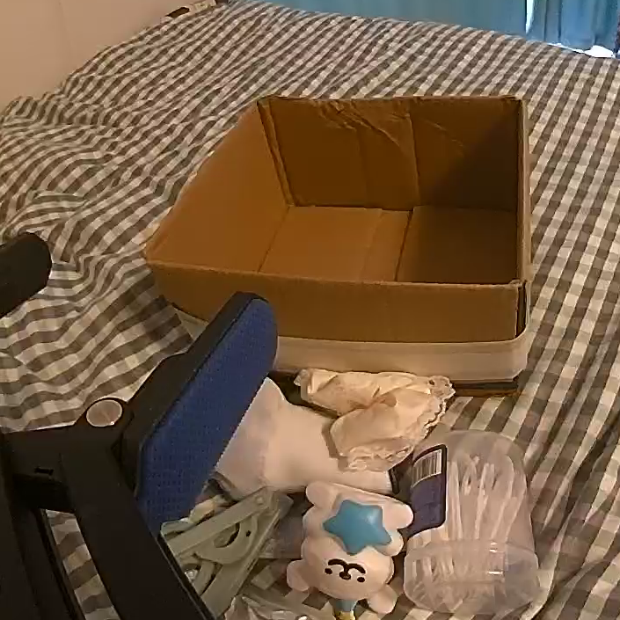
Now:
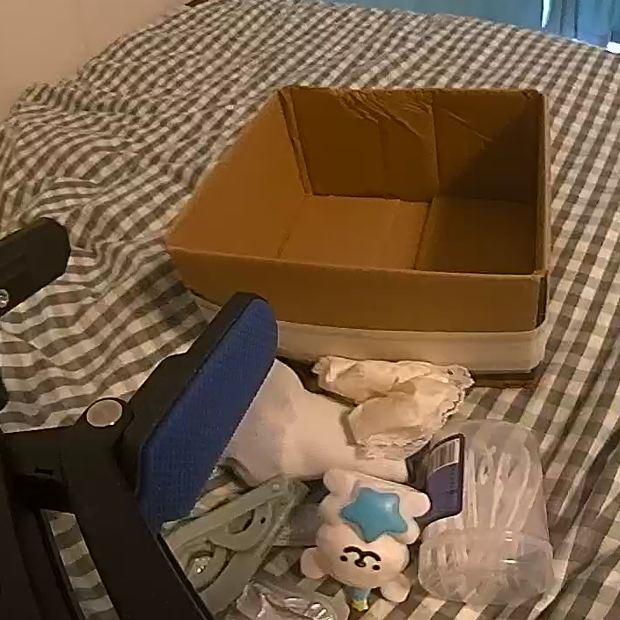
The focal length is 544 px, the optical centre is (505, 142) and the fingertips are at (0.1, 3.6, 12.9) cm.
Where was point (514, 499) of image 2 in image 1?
[499, 509]
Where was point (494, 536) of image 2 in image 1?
[479, 547]
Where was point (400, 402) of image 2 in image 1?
[381, 414]
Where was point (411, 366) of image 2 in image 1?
[392, 377]
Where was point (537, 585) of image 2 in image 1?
[524, 595]
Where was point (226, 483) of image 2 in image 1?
[212, 496]
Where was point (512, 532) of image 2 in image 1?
[496, 543]
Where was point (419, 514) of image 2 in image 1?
[403, 526]
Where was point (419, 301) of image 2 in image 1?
[399, 312]
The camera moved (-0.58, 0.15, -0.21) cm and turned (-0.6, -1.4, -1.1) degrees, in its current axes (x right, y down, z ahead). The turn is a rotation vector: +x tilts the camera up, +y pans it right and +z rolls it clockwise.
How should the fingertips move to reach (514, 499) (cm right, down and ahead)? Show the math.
Same point in image 1: (499, 509)
Lens distortion: too large to triangulate
Estimated depth ≈ 21.7 cm
Right of the camera ≈ 0.4 cm
Down from the camera ≈ 16.8 cm
Offset = (right, down, depth) − fingertips = (0.4, 16.8, 21.7) − (0.1, 3.6, 12.9) = (0.3, 13.2, 8.8) cm
If I closed now, would that point be between the fingertips? no
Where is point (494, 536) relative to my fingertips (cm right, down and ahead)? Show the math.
Same point in image 1: (479, 547)
Lens distortion: too large to triangulate
Estimated depth ≈ 19.7 cm
Right of the camera ≈ -0.5 cm
Down from the camera ≈ 17.7 cm
Offset = (right, down, depth) − fingertips = (-0.5, 17.7, 19.7) − (0.1, 3.6, 12.9) = (-0.6, 14.1, 6.8) cm
If I closed now, would that point be between the fingertips? no
